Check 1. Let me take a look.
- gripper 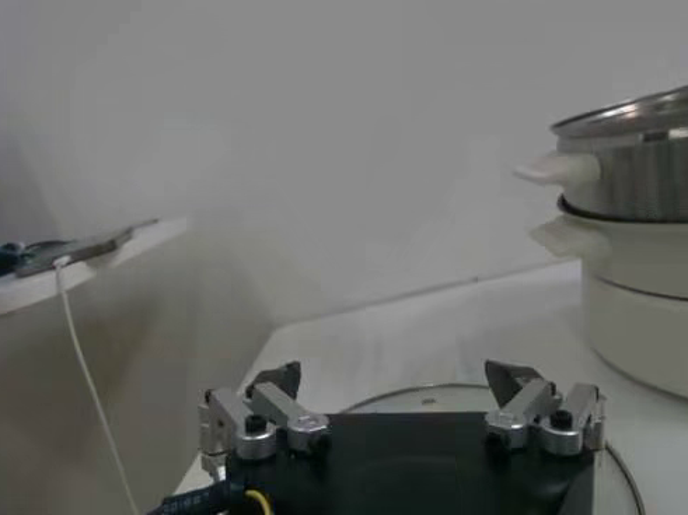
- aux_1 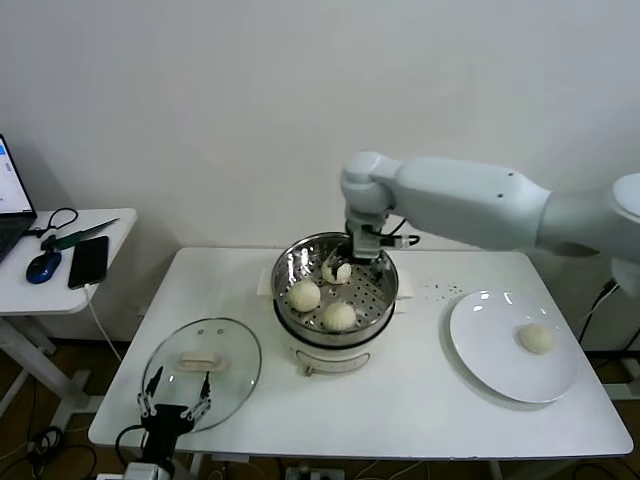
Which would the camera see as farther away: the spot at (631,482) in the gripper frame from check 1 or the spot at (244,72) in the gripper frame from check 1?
spot at (244,72) in the gripper frame from check 1
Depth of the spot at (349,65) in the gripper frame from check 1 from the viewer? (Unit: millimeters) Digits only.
663
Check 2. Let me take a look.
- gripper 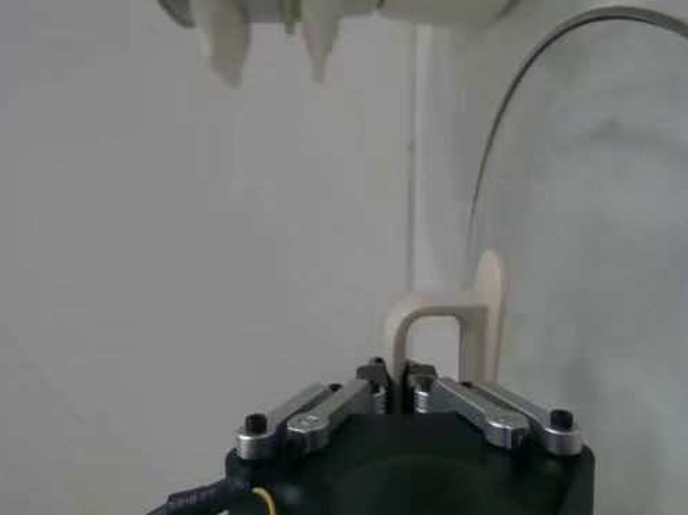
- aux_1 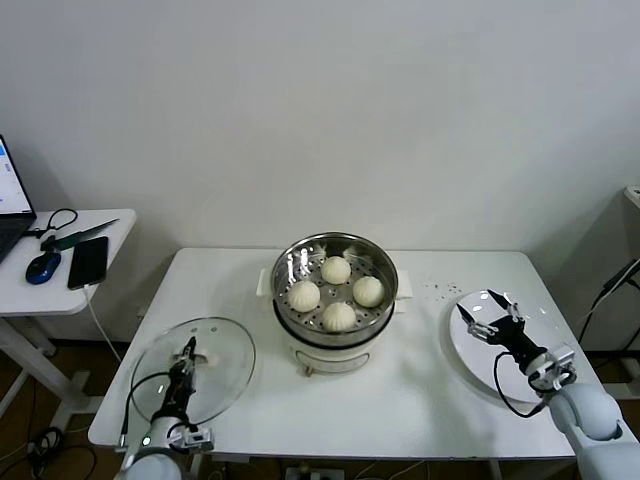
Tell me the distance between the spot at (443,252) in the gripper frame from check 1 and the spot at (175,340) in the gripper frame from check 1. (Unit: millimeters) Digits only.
478
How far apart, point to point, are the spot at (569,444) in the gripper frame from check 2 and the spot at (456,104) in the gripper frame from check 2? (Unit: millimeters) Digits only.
344
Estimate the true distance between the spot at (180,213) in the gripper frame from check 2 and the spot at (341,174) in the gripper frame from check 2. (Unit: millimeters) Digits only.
213
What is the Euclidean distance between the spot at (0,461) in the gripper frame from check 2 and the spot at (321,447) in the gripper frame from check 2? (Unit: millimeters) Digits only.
701
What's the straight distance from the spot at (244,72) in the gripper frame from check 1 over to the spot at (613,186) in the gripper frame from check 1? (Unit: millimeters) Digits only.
541
